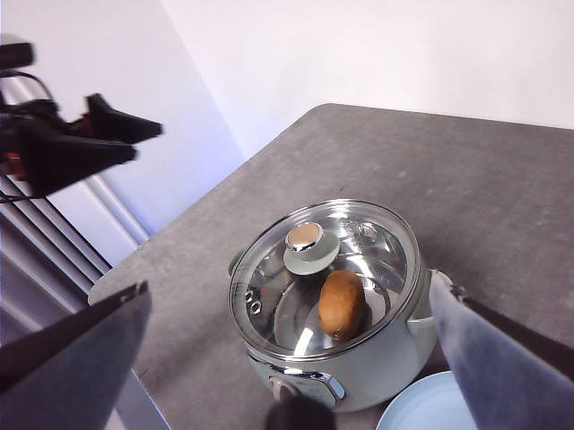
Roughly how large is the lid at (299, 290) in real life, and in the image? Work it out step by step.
Actual size ≈ 23.3 cm
Edge pixels: (235, 322), (413, 234)
Size in the image = sqrt((413 - 235)^2 + (322 - 234)^2) = 199 px
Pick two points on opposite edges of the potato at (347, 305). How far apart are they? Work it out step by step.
Actual size ≈ 5.8 cm
Edge pixels: (318, 305), (365, 305)
Size in the image = 365 - 318 = 47 px
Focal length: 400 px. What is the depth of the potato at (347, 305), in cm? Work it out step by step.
Depth = focal length * actual size / size in the image = 400 * 5.8 / 47 = 49.4 cm
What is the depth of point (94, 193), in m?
1.477
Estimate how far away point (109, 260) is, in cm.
160.0
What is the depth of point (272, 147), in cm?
105.8
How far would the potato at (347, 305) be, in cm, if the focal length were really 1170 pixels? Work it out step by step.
Depth = focal length * actual size / size in the image = 1170 * 5.8 / 47 = 144.4 cm
